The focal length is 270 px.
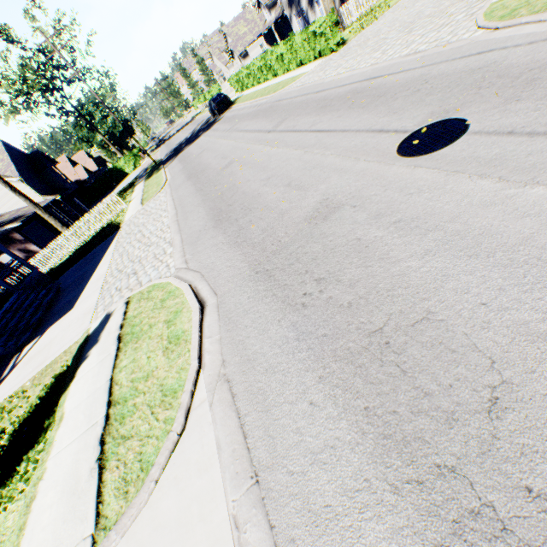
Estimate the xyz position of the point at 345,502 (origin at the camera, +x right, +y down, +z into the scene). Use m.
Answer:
(0.56, 1.79, 2.13)

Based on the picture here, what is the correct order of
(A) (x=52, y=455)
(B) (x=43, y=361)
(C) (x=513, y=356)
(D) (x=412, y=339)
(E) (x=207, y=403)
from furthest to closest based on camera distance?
(B) (x=43, y=361) → (A) (x=52, y=455) → (E) (x=207, y=403) → (D) (x=412, y=339) → (C) (x=513, y=356)

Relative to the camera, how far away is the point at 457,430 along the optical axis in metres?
2.07

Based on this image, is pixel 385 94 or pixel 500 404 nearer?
pixel 500 404

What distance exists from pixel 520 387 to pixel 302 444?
1839 millimetres

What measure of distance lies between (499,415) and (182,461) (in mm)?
3155

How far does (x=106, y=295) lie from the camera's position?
8.88m

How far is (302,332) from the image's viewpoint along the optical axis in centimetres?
349

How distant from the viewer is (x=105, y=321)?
716 cm

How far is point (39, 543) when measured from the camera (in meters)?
3.42

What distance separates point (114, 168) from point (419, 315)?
51468 mm

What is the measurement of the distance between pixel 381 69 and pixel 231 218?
23.6 ft

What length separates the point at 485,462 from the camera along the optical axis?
6.16 feet

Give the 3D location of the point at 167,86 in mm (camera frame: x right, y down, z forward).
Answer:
(-30803, -54497, 79812)

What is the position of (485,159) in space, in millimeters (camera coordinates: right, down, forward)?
(2949, -1584, 3797)

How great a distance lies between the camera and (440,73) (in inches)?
252

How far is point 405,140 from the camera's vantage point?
208 inches

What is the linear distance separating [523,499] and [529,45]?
748 centimetres

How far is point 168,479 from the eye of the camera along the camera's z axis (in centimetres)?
310

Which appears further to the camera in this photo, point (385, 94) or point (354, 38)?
point (354, 38)

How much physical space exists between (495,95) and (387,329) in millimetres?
4835

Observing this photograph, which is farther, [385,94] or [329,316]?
[385,94]

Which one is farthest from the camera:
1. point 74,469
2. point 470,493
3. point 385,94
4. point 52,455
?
point 385,94
